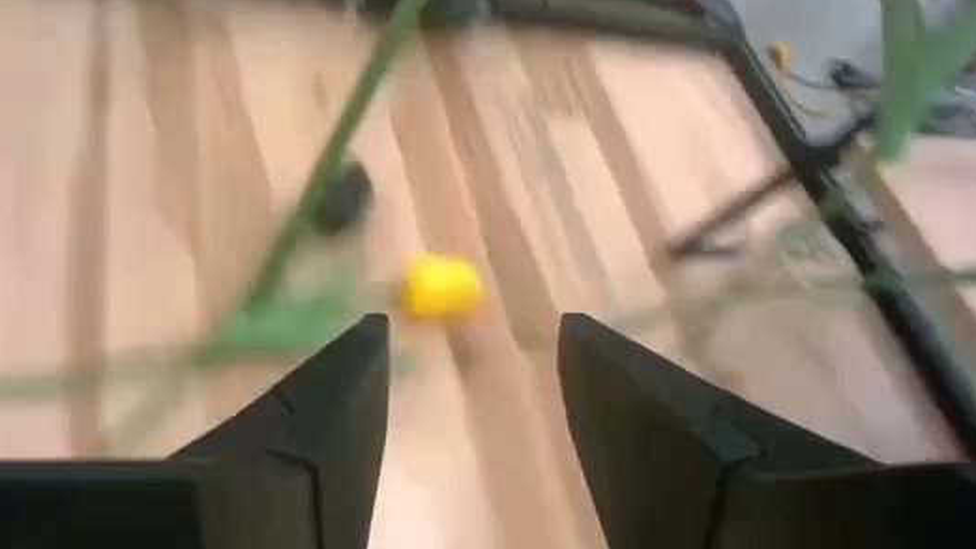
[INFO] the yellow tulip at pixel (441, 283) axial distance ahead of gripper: 20.6 cm.
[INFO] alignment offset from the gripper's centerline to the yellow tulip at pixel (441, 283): 0.2 cm right, 8.8 cm down.
